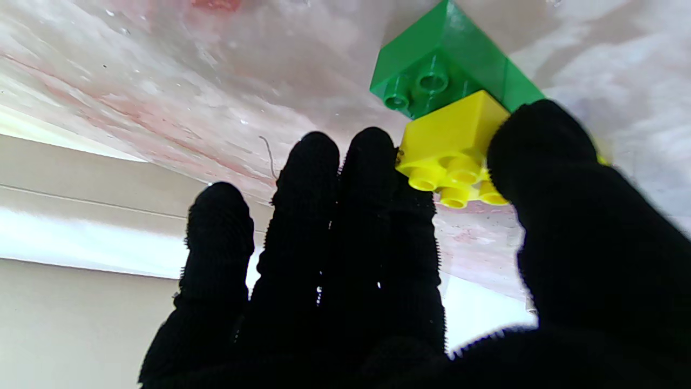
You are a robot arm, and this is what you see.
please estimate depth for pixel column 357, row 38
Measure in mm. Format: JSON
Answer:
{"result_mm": 113}
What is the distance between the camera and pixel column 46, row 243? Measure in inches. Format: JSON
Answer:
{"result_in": 13.0}
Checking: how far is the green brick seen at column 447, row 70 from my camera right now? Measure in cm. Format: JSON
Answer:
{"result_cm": 9.1}
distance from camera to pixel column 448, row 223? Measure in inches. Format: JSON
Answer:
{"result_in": 12.4}
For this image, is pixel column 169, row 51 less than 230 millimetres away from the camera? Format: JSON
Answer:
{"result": true}
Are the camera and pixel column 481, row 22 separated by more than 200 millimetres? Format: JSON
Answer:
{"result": false}
